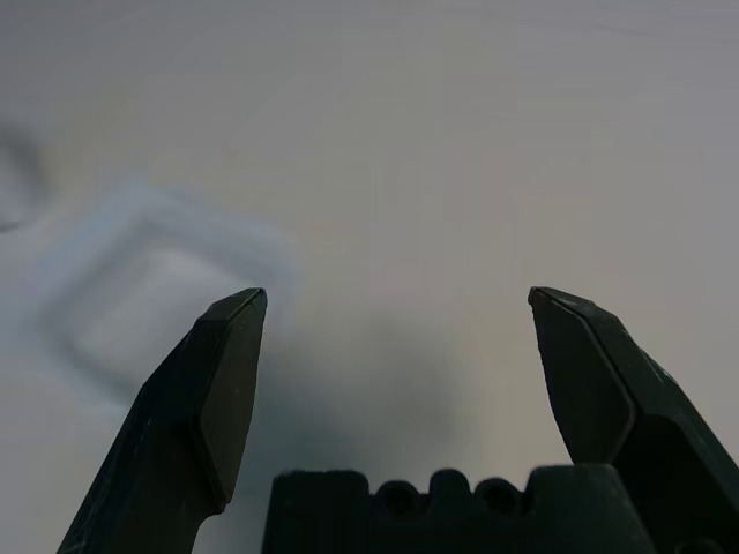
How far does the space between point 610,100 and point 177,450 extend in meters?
0.353

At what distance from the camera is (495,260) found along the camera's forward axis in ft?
0.791

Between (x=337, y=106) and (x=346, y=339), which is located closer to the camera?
(x=346, y=339)

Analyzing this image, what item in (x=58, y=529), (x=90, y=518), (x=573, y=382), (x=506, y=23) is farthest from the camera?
(x=506, y=23)

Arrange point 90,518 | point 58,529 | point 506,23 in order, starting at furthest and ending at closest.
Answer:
point 506,23 → point 58,529 → point 90,518

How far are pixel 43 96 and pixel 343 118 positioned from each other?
0.966 feet

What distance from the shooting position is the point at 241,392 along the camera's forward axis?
0.100 meters

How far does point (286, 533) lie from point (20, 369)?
9.32 inches

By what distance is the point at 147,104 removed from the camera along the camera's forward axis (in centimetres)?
38.6

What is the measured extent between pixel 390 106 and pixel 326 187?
98 mm

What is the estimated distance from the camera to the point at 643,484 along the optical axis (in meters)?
0.078

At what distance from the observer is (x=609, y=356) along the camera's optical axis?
8.7 cm

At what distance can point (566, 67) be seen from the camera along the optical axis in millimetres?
351

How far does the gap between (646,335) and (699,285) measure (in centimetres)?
4.3

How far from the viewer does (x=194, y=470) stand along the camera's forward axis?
8.0cm

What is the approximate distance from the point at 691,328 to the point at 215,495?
21.3 cm

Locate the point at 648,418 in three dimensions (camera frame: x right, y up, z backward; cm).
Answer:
(4.7, -2.3, -7.4)

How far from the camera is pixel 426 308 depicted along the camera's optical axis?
0.226 metres

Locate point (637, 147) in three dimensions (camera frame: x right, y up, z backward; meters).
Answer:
(0.174, 0.082, -0.285)

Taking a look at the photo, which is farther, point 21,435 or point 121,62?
point 121,62

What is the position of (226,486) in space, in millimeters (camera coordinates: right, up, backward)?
(-26, -40, -87)

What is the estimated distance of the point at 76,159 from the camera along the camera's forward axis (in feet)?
1.125

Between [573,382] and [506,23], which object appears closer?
[573,382]
